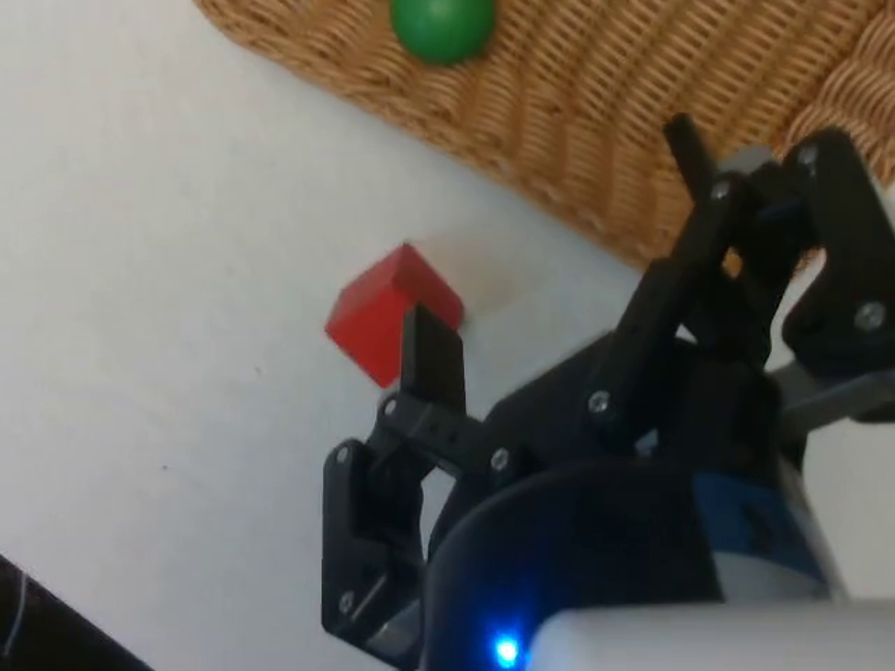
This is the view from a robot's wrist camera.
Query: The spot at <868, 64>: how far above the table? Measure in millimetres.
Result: Its height is 29mm.
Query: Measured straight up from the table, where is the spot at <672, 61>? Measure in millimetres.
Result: Its height is 15mm.
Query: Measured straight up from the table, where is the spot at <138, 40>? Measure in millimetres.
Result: It's 0mm up.
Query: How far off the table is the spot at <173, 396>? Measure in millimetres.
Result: It's 0mm up.
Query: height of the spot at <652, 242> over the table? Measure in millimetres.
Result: It's 55mm up.
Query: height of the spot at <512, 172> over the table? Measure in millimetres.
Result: It's 60mm up.
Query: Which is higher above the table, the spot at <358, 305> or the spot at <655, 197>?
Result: The spot at <358, 305> is higher.
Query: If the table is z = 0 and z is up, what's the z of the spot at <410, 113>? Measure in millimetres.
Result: Its height is 61mm.
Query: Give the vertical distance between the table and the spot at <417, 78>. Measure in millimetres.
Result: Its height is 44mm.
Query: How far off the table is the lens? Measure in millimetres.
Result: It's 410mm up.
